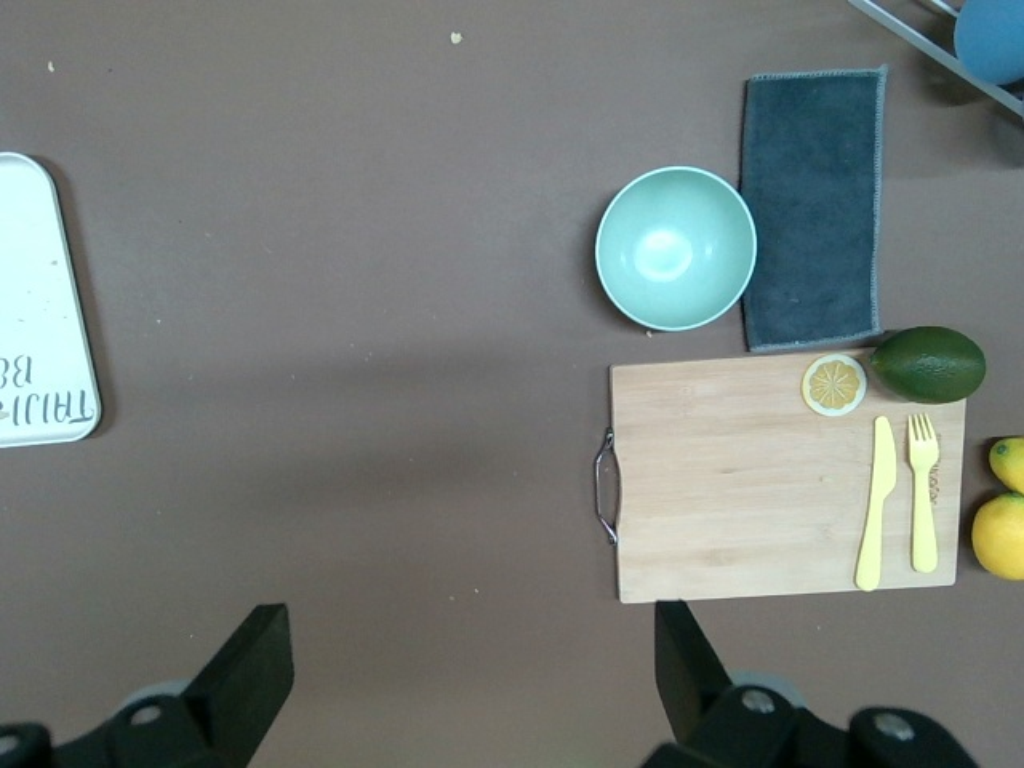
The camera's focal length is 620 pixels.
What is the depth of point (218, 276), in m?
0.568
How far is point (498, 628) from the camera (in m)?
0.624
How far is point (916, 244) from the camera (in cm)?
56.0
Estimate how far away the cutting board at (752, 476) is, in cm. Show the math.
Actual size: about 32.8 cm
Edge pixels: (618, 484), (961, 465)
Apparent size = sqrt((961 - 618)^2 + (484 - 465)^2) = 344 px
Distance = focal length * actual size / apparent size = 620 * 32.8 / 344 = 59.1 cm
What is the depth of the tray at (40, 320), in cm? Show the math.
Actual size: about 24.8 cm
Edge pixels: (51, 444), (52, 176)
Apparent size = sqrt((52 - 51)^2 + (444 - 176)^2) = 268 px
Distance = focal length * actual size / apparent size = 620 * 24.8 / 268 = 57.4 cm
